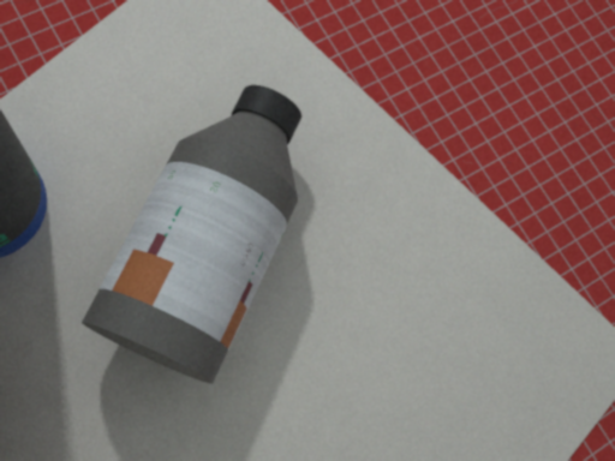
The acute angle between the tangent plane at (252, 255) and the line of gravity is 40 deg.
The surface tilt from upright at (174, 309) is 81 deg.
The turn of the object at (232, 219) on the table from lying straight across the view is 66 deg.
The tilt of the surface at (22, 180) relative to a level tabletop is 90 deg.
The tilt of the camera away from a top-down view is 17 deg.
